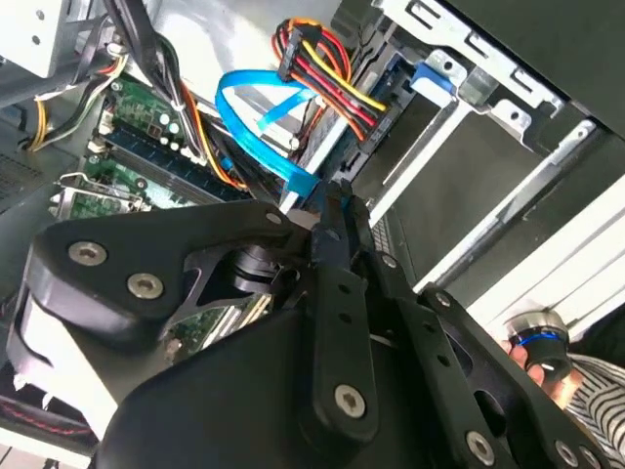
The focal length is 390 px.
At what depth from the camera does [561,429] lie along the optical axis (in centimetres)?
8.5

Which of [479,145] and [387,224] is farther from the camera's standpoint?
[387,224]

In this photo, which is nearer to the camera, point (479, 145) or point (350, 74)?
point (350, 74)

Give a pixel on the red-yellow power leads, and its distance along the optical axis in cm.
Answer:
[323, 68], 15.9 cm

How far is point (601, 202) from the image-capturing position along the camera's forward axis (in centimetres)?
35.1

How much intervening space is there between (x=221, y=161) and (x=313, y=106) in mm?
81

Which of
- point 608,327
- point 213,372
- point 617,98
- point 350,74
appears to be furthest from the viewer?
point 608,327

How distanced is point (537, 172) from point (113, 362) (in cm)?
16.7

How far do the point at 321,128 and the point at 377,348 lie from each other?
0.157 meters

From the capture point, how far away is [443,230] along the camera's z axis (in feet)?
0.808

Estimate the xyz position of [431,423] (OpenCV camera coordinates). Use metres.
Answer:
(0.022, 0.035, 0.071)

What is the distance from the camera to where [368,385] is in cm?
6.8

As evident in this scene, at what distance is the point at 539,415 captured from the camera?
85 mm

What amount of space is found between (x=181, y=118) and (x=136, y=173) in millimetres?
115

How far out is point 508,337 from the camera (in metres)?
0.428

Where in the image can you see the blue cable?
(240, 130)

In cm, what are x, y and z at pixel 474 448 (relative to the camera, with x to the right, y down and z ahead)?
(2.8, 3.7, 6.5)

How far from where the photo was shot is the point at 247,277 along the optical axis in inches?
4.23

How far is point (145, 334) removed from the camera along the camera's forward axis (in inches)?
2.65
